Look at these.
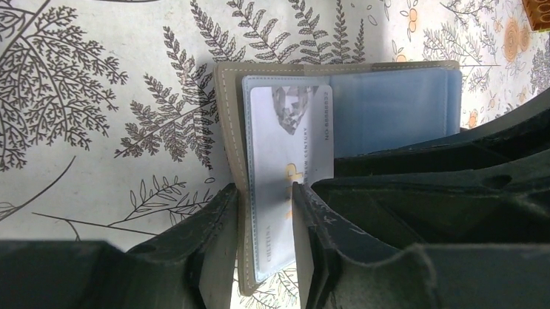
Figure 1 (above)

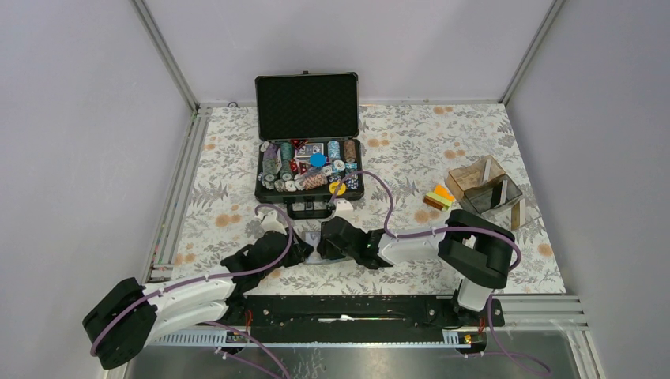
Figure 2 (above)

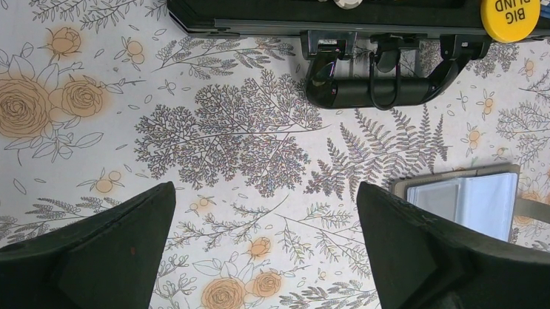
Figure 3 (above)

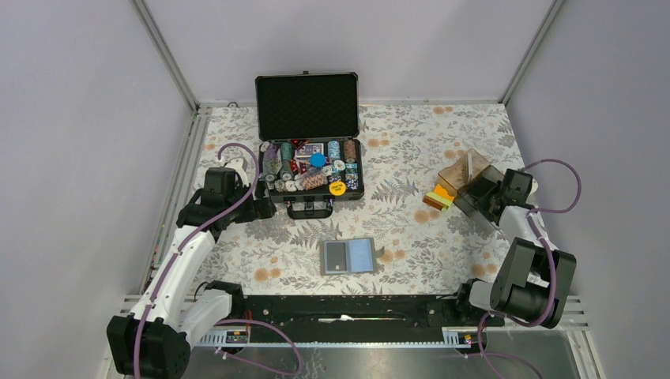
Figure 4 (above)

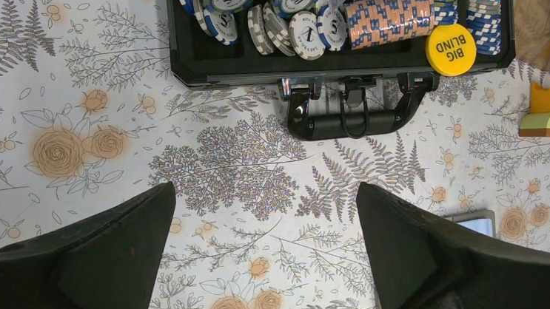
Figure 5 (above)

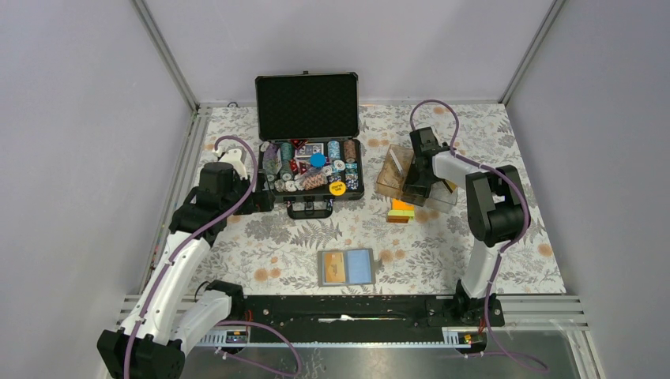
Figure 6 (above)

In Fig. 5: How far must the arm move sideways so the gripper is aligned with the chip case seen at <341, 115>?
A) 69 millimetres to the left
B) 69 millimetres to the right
B
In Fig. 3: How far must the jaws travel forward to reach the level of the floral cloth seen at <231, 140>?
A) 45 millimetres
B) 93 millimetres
B
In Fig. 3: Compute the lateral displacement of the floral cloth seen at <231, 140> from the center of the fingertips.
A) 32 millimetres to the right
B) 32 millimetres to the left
B
